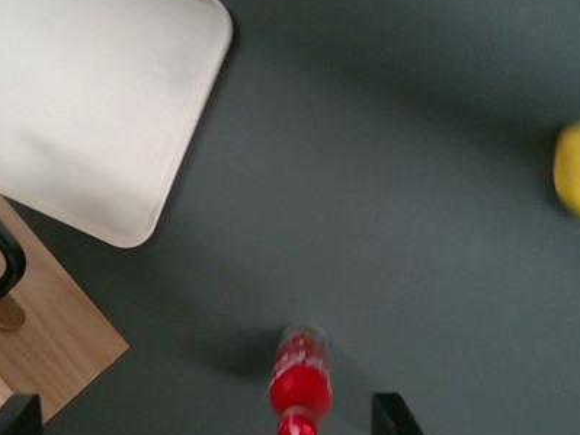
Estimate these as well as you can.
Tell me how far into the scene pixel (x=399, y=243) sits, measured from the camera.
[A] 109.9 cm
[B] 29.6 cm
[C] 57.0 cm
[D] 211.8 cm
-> [C] 57.0 cm
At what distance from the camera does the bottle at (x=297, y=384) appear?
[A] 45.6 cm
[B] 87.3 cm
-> [A] 45.6 cm
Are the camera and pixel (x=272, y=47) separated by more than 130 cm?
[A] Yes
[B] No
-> [B] No
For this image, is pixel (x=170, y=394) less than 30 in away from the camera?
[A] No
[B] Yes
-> [B] Yes
